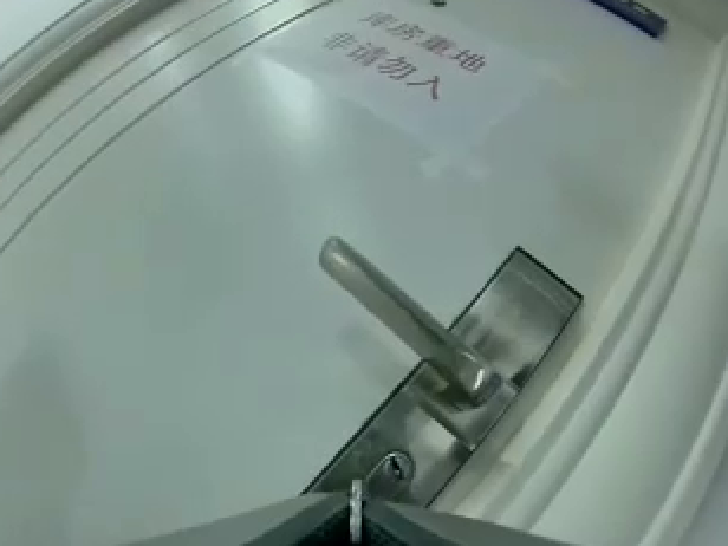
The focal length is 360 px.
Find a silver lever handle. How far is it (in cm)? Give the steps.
Location: (457, 365)
Endpoints: (322, 248), (491, 393)
Size in the image = sqrt((491 - 322)^2 + (393 - 248)^2) = 223 px
Real size ≈ 12.8 cm
Depth = focal length * real size / size in the image = 360 * 12.8 / 223 = 20.7 cm
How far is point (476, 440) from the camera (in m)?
0.232
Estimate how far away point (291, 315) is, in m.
0.270
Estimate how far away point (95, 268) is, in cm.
28.7
